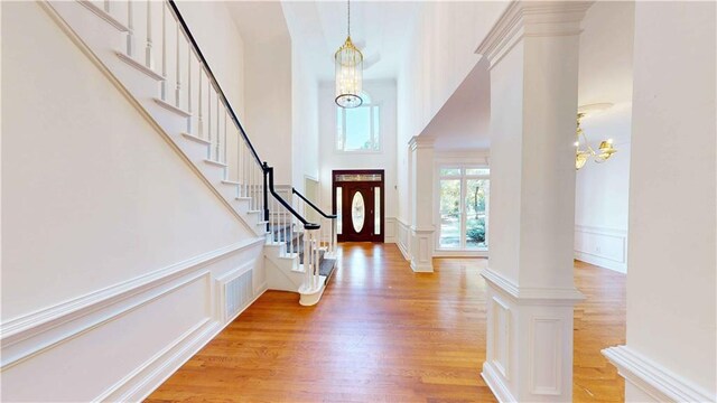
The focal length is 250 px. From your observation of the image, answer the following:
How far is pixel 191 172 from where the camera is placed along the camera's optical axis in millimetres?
2039

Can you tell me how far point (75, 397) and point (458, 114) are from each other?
3824mm

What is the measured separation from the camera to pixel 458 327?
2.52m

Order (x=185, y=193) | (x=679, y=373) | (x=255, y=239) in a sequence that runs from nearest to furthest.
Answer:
1. (x=679, y=373)
2. (x=185, y=193)
3. (x=255, y=239)

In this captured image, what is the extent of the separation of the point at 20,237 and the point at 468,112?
3574 millimetres

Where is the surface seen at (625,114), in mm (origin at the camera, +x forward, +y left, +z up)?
(3455, -3656, 1188)

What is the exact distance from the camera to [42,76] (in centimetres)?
113

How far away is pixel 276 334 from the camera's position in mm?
2348

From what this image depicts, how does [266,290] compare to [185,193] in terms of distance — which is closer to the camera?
[185,193]

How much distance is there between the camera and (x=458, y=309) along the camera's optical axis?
293cm

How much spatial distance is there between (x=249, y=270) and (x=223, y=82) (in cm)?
323

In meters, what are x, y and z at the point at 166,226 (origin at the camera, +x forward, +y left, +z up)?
(1.79, 1.36, -0.18)

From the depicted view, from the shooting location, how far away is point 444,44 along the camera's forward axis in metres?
2.81

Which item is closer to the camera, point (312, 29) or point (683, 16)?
point (683, 16)

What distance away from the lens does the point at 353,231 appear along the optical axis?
7.43m

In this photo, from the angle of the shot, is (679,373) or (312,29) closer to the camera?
(679,373)

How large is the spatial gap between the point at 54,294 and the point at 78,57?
46.1 inches

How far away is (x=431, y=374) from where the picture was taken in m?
1.84

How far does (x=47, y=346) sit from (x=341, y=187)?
6.38m

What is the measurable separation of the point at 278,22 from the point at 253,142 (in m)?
2.14

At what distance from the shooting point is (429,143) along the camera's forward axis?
4363 millimetres

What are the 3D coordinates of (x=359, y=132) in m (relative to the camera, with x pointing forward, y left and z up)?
(7.37, -0.02, 2.01)

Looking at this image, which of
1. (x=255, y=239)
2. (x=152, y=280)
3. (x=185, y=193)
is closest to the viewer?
(x=152, y=280)
